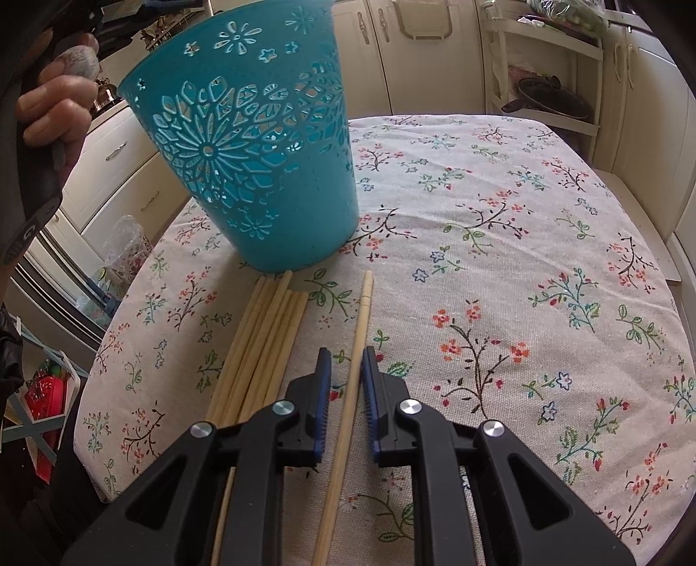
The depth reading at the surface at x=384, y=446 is 6.9 cm.
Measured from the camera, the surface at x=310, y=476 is 9.9 cm away.
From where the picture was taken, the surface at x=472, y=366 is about 11.4 cm away.
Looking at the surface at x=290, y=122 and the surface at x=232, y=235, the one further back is the surface at x=232, y=235.
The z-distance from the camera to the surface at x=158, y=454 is 11.1 cm.
